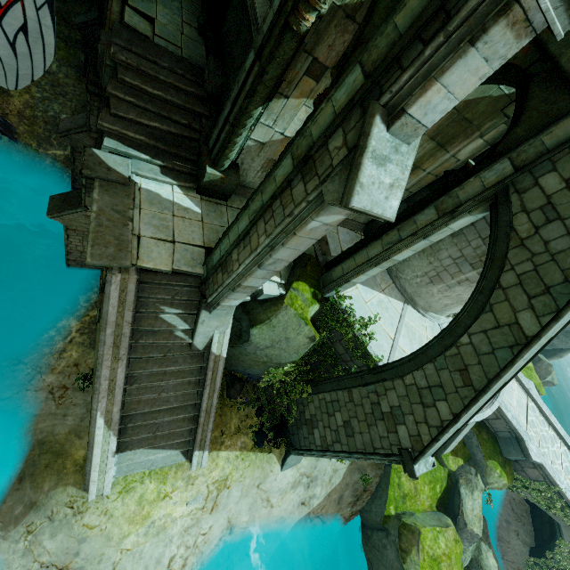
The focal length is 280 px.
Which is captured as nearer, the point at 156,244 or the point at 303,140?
the point at 303,140

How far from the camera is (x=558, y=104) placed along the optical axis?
16.5 feet

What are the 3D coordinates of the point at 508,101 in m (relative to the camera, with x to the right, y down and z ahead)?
(6.23, -5.11, 7.95)

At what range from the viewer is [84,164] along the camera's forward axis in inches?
260

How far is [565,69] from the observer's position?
16.1 ft

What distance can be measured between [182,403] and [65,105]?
43.3 ft

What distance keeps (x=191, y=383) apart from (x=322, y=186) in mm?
6833

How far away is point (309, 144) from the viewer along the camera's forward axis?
4.11 meters

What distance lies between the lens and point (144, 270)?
279 inches

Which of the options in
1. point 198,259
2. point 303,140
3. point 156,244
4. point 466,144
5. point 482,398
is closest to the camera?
point 303,140

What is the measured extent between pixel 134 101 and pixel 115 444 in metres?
8.90

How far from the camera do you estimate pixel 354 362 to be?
402 inches

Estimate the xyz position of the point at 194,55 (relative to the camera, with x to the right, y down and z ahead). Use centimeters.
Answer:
(-289, -732, 910)

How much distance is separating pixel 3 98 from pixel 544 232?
57.1 ft

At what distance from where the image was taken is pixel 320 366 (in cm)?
1058

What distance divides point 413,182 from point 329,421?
29.1 ft

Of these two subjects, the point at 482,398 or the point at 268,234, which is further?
the point at 482,398

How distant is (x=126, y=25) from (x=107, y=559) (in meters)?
14.3

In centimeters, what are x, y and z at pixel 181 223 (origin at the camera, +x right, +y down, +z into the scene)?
(-280, -167, 768)

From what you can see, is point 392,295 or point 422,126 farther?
point 392,295

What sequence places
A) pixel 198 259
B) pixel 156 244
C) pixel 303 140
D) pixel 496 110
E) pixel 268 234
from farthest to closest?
pixel 496 110, pixel 198 259, pixel 156 244, pixel 268 234, pixel 303 140

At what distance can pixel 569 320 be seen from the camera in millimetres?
5117

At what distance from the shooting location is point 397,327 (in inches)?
445
